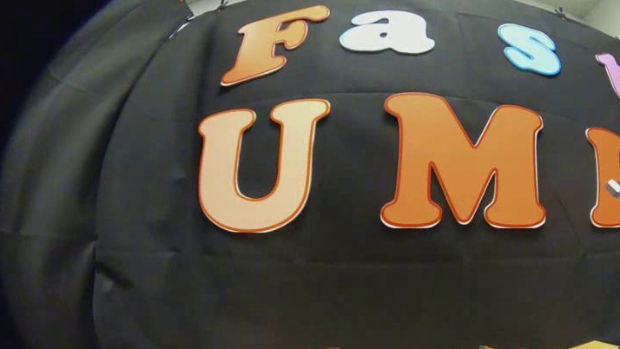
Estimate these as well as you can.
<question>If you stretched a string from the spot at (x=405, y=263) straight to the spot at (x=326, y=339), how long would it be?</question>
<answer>26.5 cm</answer>
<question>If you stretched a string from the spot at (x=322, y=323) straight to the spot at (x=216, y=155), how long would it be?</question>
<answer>50.0 cm</answer>
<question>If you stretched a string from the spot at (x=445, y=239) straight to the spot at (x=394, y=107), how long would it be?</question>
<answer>34.9 cm</answer>
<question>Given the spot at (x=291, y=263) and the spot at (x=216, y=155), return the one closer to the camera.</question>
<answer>the spot at (x=291, y=263)</answer>
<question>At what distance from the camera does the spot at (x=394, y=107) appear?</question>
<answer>58.0 cm</answer>
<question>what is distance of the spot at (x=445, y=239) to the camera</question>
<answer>49.7 cm</answer>
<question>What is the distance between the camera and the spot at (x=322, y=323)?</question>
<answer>51.2 cm</answer>
